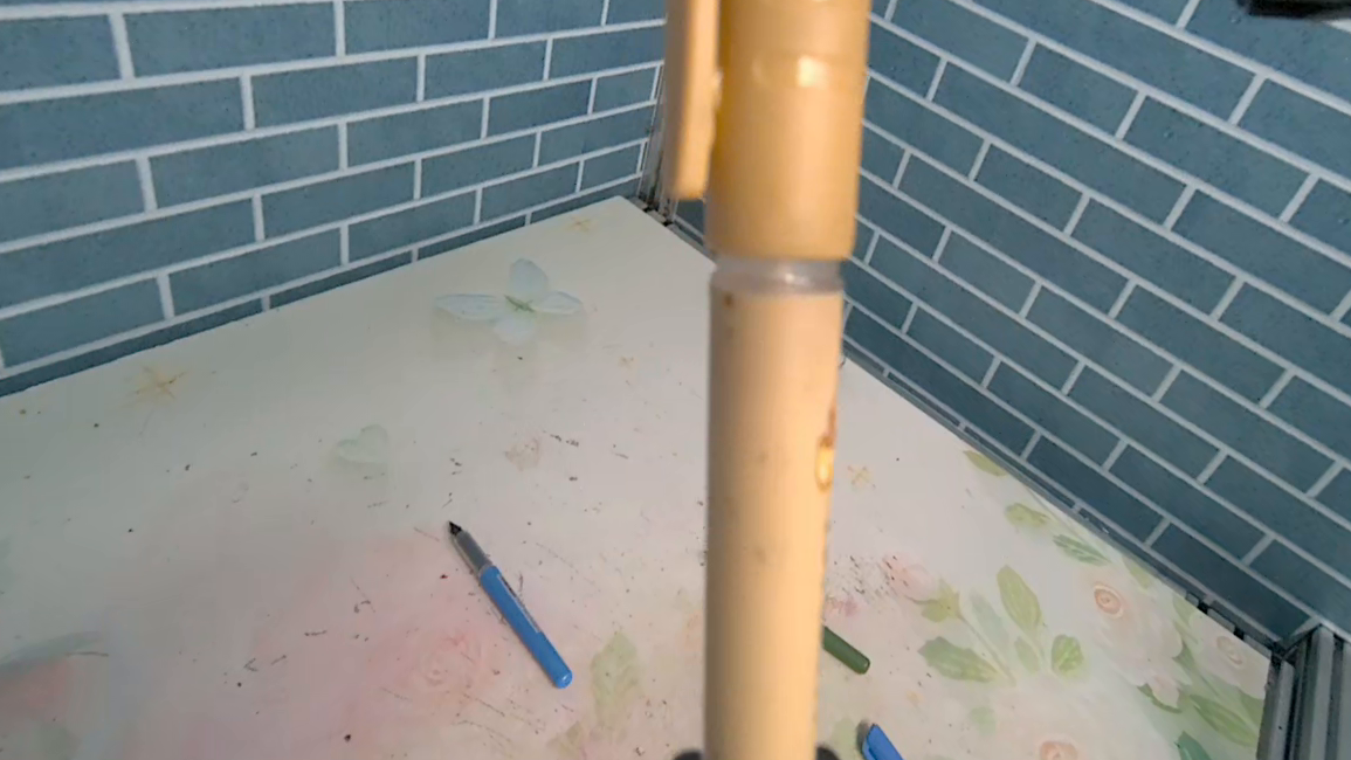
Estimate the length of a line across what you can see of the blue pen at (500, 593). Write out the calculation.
Actual size ≈ 11.8 cm
Edge pixels: (450, 524), (567, 685)
Size in pixels = √((567 − 450)² + (685 − 524)²) = 199 px
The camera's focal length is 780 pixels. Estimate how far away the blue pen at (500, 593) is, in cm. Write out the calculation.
Distance = focal length × actual size / size in pixels = 780 × 11.8 / 199 = 46.3 cm
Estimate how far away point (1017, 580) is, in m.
0.588
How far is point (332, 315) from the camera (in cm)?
59.7
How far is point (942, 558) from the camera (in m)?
0.584
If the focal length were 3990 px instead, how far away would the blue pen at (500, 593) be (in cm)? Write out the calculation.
Distance = focal length × actual size / size in pixels = 3990 × 11.8 / 199 = 236.6 cm
